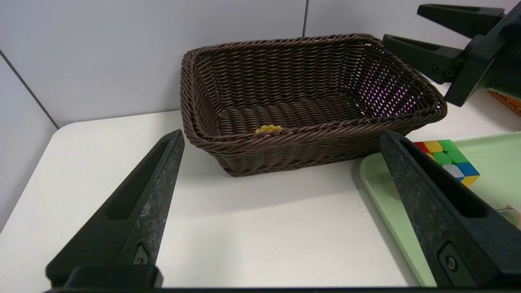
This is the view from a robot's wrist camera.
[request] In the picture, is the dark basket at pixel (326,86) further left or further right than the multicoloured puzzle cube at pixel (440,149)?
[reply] left
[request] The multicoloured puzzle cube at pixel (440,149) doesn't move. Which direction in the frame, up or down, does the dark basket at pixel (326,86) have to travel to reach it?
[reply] down
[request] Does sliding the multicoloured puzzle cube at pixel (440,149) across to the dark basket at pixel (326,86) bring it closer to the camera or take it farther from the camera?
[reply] farther
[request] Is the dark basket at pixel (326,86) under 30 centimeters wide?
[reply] yes
